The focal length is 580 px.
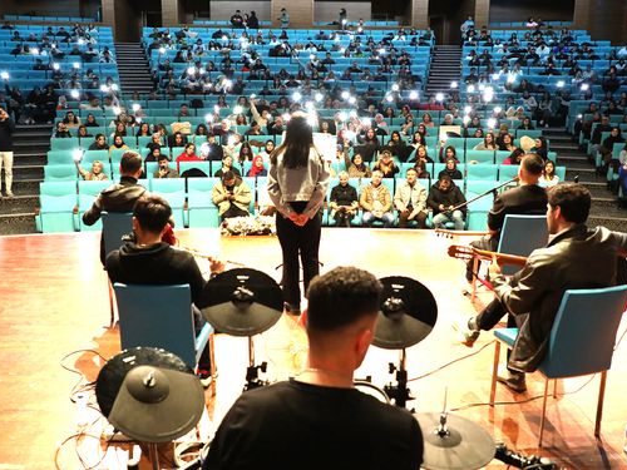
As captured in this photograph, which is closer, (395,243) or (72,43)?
(395,243)

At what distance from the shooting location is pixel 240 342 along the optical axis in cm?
373

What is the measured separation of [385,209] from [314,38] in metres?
11.2

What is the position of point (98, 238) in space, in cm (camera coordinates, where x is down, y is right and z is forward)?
(4, -236, 631)

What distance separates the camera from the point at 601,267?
2.57m

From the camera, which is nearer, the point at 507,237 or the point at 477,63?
the point at 507,237

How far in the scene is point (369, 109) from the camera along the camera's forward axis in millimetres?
11359

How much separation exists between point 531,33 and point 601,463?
16874 mm

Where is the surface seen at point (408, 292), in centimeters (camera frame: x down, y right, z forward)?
(23, 38, 234)

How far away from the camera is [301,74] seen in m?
13.8

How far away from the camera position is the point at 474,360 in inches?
142

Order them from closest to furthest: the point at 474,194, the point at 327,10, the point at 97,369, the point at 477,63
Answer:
the point at 97,369
the point at 474,194
the point at 477,63
the point at 327,10

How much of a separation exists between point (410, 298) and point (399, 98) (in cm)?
1106

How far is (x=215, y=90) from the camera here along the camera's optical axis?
41.7 ft

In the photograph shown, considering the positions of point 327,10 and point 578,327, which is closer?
point 578,327

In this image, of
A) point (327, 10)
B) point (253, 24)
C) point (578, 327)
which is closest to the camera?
point (578, 327)

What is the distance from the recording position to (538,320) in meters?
2.65

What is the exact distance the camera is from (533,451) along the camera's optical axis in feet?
8.72

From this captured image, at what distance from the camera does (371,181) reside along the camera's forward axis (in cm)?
720

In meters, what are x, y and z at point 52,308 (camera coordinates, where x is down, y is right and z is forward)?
(0.56, -1.97, 4.31)

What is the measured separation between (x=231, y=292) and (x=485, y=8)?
18.5 metres

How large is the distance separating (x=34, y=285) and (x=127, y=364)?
3.57m

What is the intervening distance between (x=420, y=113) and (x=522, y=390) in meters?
9.22
